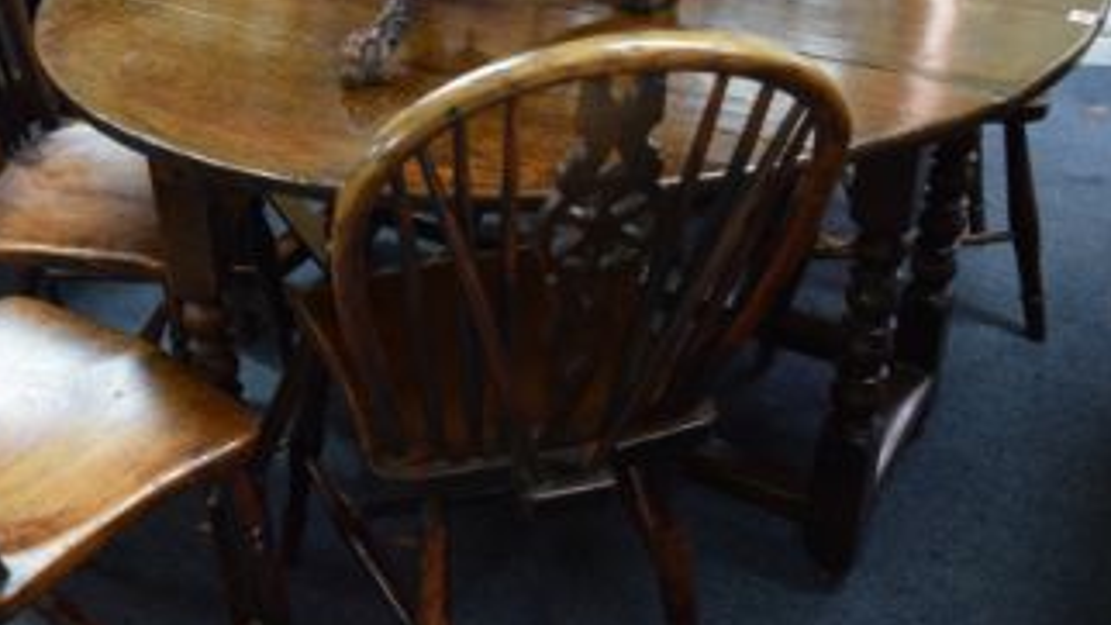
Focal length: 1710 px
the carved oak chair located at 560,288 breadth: 0.41 m.
